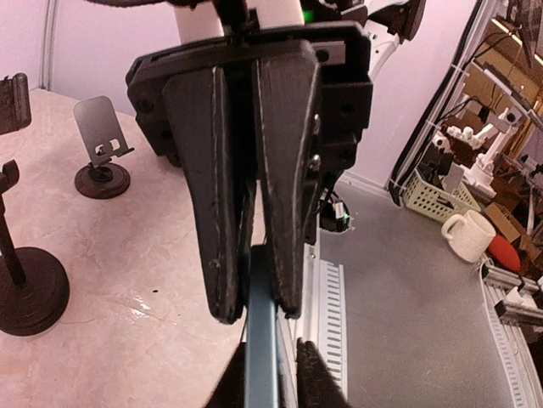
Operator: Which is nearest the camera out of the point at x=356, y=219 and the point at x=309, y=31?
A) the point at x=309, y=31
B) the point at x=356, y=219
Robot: A
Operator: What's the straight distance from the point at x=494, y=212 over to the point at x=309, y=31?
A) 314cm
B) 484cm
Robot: A
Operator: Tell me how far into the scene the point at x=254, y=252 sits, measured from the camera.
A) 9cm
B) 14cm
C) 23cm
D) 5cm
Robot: A
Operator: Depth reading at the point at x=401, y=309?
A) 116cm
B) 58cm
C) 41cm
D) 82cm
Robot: C
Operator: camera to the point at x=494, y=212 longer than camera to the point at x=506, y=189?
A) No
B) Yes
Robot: A
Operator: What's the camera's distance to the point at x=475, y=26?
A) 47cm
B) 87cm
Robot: A
